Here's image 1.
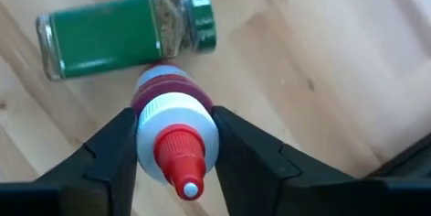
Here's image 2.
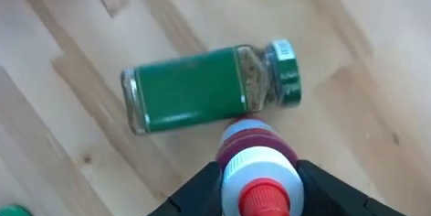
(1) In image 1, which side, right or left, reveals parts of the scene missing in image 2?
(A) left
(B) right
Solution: (B)
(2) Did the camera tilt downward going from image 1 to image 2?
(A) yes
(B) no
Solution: (B)
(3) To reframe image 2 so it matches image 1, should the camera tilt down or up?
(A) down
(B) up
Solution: (A)
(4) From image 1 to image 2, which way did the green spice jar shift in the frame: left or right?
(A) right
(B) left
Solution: (A)
